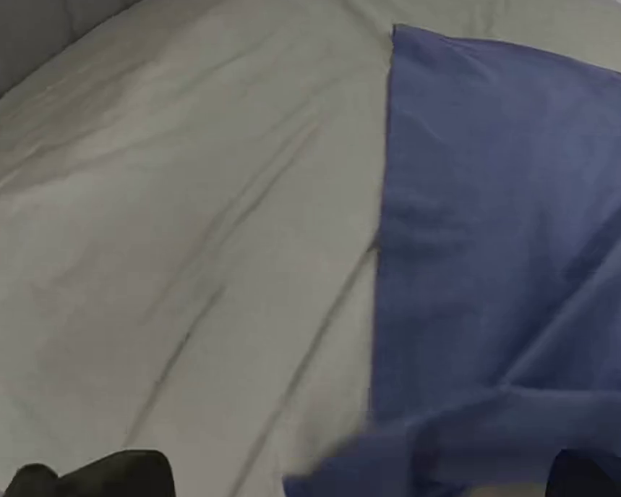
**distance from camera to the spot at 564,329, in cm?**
18 cm

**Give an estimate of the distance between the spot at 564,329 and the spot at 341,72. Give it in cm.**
29 cm

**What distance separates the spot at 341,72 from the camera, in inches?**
14 in

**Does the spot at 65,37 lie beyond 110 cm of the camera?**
no

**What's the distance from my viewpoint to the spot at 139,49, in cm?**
43 cm

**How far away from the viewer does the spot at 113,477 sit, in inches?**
3 in

